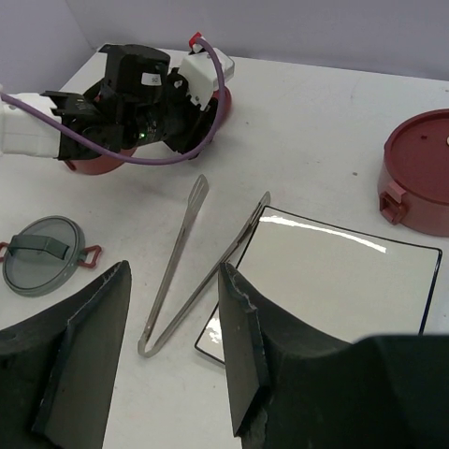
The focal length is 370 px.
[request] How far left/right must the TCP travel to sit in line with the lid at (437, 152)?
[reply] For the lid at (437, 152): 11.8 in right.
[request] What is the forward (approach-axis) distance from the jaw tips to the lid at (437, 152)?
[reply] About 10.4 in.
